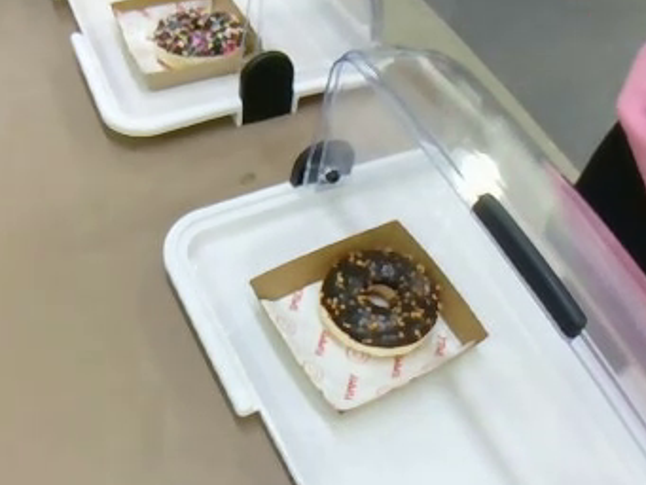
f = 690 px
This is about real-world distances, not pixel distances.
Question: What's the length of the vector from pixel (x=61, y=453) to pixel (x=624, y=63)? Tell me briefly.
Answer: Straight-line distance, pixel (x=61, y=453) to pixel (x=624, y=63): 2656 millimetres.

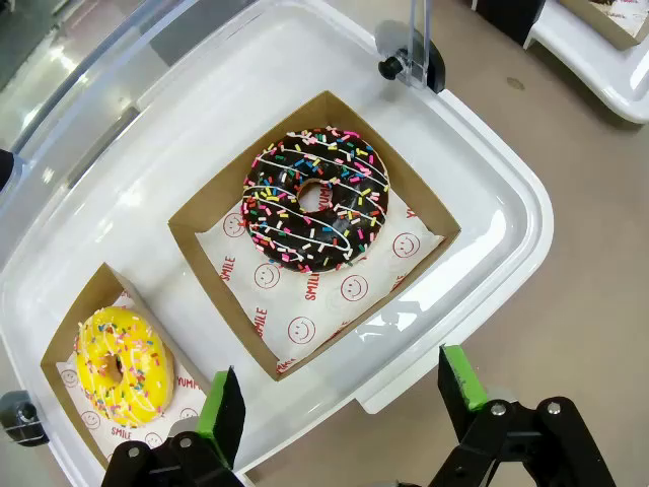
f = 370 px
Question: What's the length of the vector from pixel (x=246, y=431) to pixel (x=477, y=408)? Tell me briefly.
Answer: Straight-line distance, pixel (x=246, y=431) to pixel (x=477, y=408): 189 millimetres.

